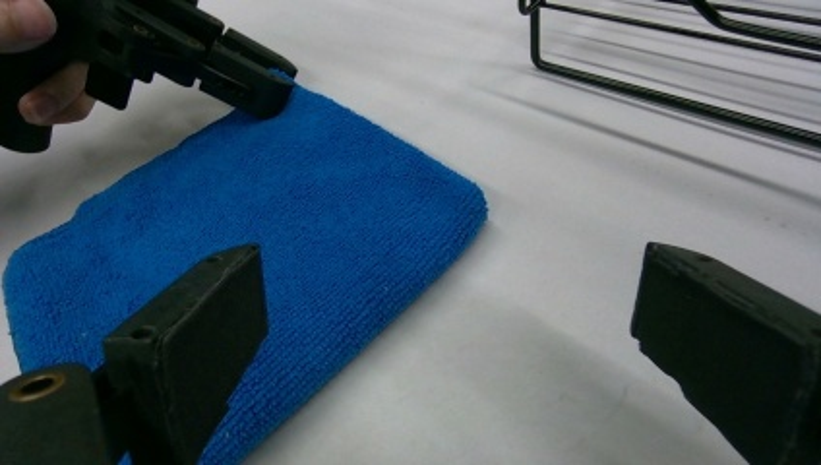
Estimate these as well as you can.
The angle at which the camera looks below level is 53°.
